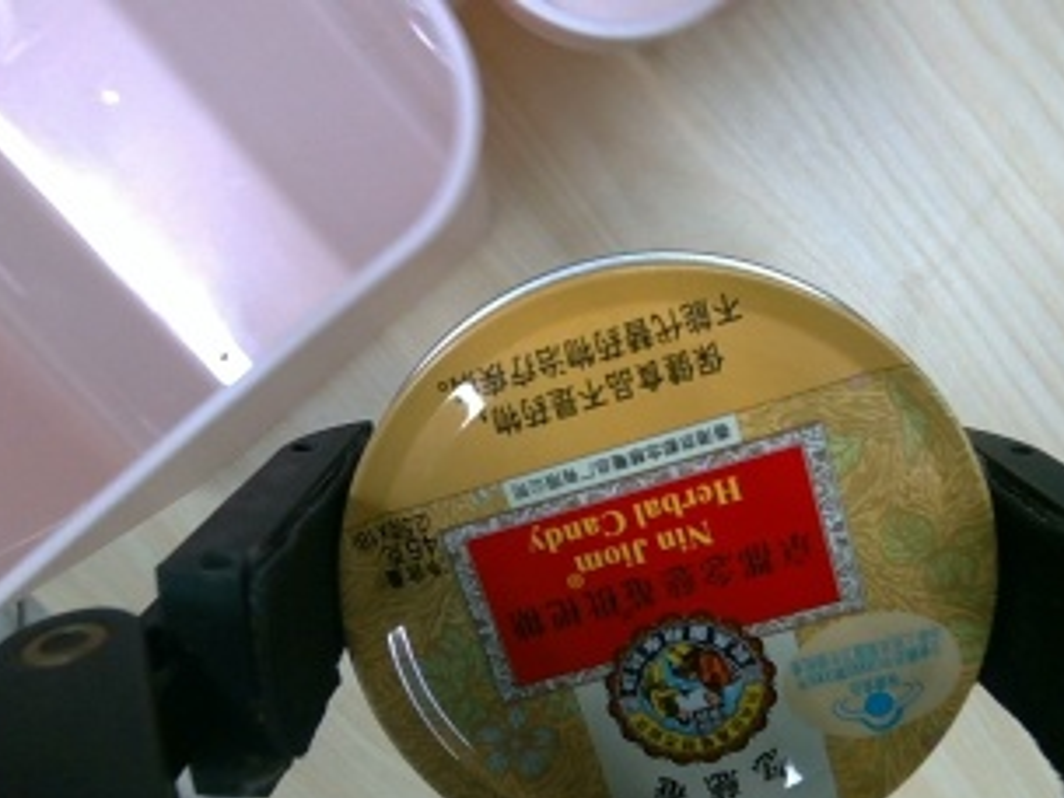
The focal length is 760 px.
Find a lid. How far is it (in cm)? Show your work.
Location: (666, 586)
Endpoints: (348, 546), (992, 546)
Apparent size = 992 − 348 = 644 px
True size ≈ 5.9 cm
Distance = focal length × true size / apparent size = 760 × 5.9 / 644 = 7.0 cm
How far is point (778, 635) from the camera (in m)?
0.070
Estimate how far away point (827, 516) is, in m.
0.068
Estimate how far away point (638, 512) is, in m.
0.068
